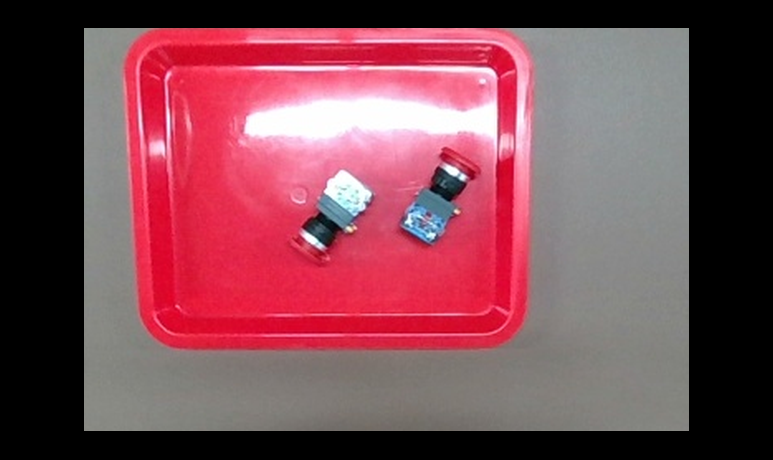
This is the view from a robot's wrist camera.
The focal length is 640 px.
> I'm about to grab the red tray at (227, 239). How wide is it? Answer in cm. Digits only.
33.2
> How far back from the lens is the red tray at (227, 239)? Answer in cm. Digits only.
56.7
